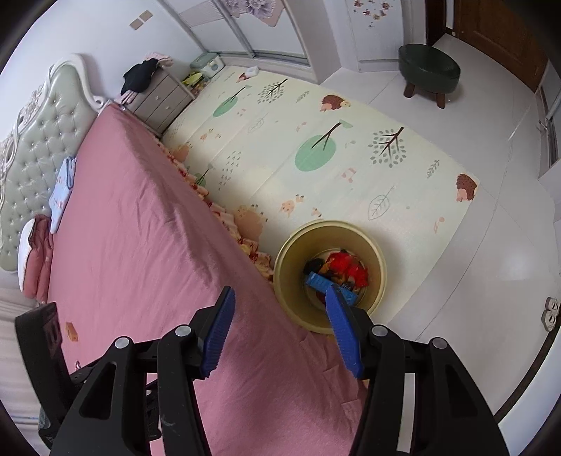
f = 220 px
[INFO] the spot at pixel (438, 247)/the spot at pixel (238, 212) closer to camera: The spot at pixel (438, 247).
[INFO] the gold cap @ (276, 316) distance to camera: Can't see any gold cap.
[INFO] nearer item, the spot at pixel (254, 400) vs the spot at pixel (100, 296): The spot at pixel (254, 400).
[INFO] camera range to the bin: 56.4 cm.
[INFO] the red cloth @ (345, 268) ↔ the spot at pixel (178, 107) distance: 164.4 cm.
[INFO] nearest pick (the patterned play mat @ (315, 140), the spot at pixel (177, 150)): The patterned play mat @ (315, 140).
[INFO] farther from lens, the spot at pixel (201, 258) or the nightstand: The nightstand.
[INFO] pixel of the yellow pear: Not in the image.
